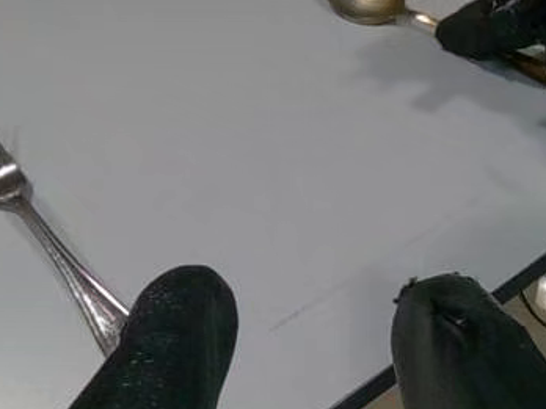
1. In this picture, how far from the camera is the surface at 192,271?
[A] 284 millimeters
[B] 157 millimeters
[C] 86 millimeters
C
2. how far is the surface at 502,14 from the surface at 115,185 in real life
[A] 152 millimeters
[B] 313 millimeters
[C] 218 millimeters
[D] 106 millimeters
C
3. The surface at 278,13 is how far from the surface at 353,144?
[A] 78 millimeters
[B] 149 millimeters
B
